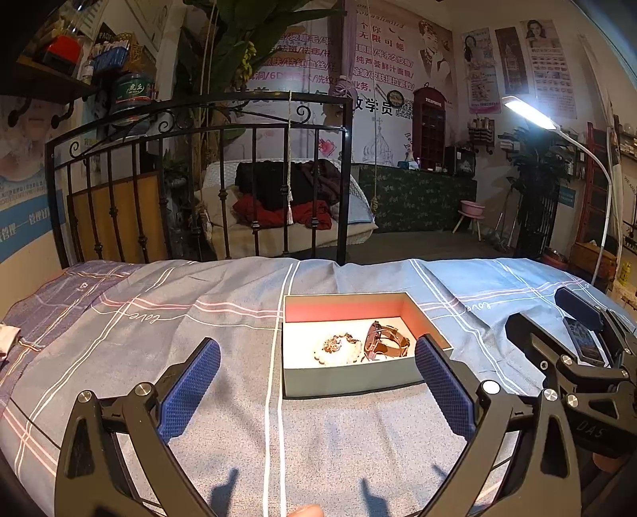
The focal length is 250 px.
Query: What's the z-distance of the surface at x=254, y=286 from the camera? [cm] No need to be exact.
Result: 43 cm
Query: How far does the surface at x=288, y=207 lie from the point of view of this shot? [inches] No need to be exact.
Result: 34 in
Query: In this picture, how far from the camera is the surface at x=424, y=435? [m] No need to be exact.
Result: 0.18 m
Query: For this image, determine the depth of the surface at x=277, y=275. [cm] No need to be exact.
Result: 48 cm
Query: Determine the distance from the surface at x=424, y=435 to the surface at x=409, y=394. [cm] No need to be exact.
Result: 6 cm
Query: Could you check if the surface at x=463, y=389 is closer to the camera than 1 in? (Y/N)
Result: N
